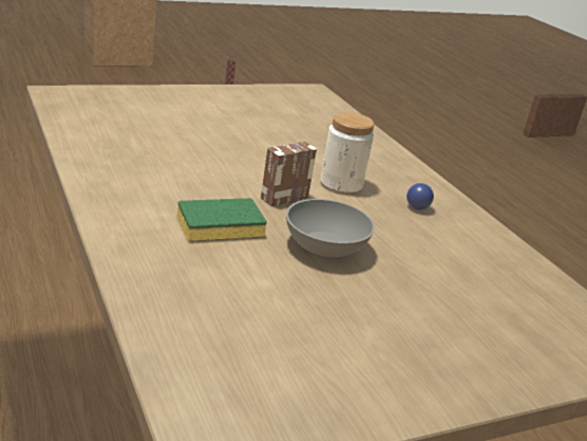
- the sponge near (221, 219) ↔ the bowl near (328, 226) distance: 16.1 cm
- the jar near (347, 152) range from camera: 115.9 cm
- Euclidean distance the point at (196, 206) to the point at (235, 233): 6.9 cm
- viewer distance to the point at (380, 187): 123.9 cm
